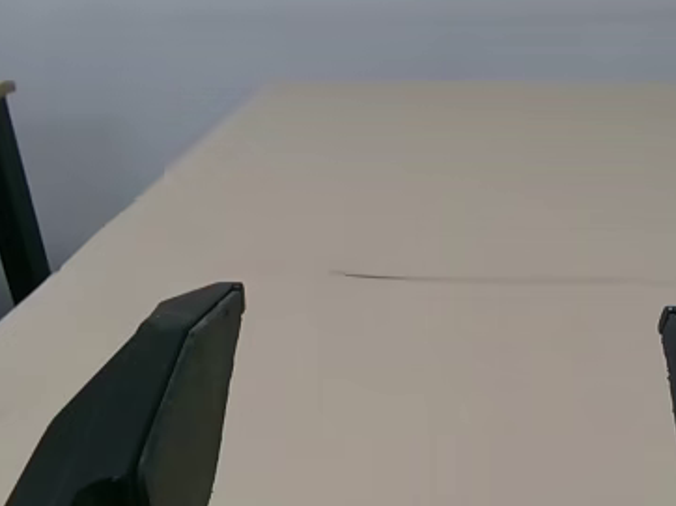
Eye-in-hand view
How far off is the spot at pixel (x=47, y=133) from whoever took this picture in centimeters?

Maybe 151.9 cm.

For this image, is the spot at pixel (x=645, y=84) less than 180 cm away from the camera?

Yes.

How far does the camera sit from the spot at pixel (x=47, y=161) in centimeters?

155.6 cm or so.

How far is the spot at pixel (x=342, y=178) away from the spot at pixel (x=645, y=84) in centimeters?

I'd say 42.1 cm.

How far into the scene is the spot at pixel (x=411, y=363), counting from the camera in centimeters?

Close to 35.8 cm.

